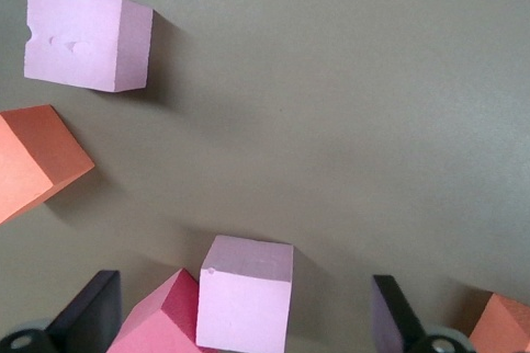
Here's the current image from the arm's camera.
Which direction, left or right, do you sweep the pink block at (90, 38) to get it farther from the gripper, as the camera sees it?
left
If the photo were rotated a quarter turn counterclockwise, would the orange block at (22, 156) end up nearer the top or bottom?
bottom
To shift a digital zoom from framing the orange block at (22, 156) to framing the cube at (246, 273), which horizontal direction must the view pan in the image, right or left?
right
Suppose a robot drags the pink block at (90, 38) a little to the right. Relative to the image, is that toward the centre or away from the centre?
toward the centre
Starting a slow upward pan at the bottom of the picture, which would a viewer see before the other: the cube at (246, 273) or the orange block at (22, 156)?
the cube
